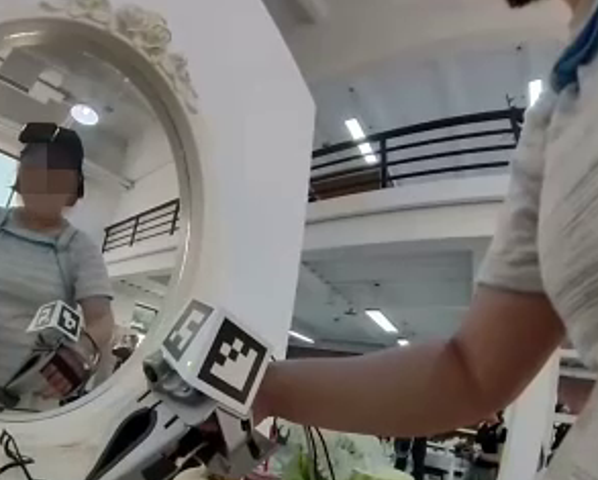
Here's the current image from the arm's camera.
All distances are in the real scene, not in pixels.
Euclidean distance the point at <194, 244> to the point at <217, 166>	0.165 meters
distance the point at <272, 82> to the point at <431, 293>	3.893 meters
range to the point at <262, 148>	0.781 meters
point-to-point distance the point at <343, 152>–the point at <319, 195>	0.640 meters
